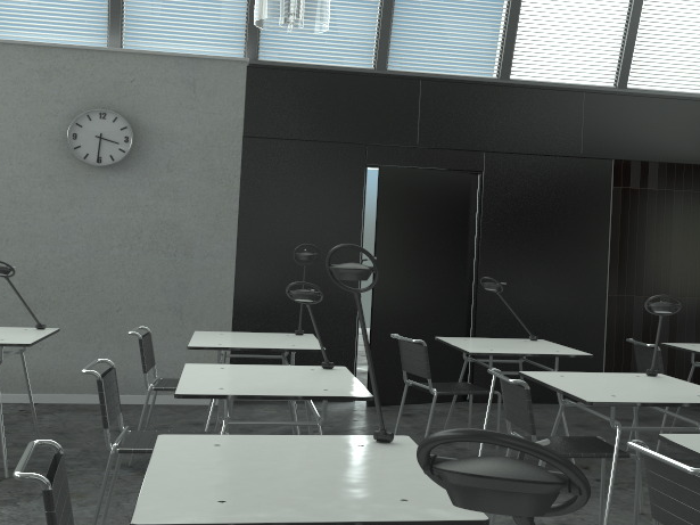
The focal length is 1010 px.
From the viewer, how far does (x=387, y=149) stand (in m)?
7.78

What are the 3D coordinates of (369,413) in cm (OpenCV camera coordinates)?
(14, 108, 727)

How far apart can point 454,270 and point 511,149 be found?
106 cm

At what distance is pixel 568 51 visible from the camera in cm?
786

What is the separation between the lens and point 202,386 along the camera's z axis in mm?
3777

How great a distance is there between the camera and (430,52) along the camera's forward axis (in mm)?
7752

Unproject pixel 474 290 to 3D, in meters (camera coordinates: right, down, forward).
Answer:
(0.98, 0.22, 7.93)

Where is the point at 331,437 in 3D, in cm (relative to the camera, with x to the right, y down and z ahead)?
(-5, 49, 286)

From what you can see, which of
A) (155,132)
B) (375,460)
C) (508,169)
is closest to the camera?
(375,460)

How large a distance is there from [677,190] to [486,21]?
2.10 meters

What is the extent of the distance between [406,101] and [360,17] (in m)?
0.73

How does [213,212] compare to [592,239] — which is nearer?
[213,212]

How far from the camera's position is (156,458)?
8.31 ft

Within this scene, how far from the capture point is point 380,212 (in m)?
7.54

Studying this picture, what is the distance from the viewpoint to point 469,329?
797 cm

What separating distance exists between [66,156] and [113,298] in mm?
1058

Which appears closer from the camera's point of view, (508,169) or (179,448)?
(179,448)

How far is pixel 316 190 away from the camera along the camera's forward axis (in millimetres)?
7715

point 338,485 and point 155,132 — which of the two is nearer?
point 338,485

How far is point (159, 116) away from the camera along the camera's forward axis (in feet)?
24.1

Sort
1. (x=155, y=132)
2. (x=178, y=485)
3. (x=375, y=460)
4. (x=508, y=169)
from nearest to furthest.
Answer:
1. (x=178, y=485)
2. (x=375, y=460)
3. (x=155, y=132)
4. (x=508, y=169)

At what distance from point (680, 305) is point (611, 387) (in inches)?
17.4

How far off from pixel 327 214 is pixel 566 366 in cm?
226
